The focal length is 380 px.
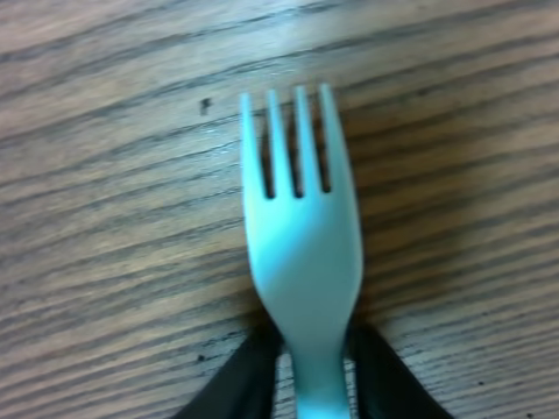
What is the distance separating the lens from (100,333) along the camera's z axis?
10.2 cm

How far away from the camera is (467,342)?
93 millimetres

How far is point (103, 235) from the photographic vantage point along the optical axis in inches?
3.70

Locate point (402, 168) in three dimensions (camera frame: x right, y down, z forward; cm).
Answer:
(2.8, -0.9, 8.3)

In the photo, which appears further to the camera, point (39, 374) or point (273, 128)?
point (39, 374)

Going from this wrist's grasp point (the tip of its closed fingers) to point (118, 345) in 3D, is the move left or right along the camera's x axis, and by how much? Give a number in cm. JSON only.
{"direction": "left", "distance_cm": 4.9}

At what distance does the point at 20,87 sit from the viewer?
8.7 centimetres

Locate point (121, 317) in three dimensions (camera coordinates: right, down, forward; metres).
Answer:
(-0.040, 0.028, 0.100)

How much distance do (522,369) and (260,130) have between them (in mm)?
91

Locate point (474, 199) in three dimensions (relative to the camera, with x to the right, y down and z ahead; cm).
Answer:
(4.5, -0.2, 8.3)

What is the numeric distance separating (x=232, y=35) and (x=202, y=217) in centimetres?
4.1

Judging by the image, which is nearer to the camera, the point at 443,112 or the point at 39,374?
the point at 443,112

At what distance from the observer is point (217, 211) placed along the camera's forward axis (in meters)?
0.090

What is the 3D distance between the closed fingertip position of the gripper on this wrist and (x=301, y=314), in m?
0.014

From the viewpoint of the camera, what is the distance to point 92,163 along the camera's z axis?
0.089m

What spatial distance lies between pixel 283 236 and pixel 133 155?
39mm

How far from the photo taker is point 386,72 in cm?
7.8

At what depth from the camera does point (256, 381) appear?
7.2 cm

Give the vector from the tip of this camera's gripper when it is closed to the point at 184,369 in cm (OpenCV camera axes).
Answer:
(-3.2, 0.8, 0.8)

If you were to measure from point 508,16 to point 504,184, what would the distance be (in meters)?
0.035

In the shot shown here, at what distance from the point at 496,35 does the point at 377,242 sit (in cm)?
5.1

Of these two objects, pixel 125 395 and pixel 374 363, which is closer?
pixel 374 363

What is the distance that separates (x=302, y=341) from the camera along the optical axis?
8.6cm
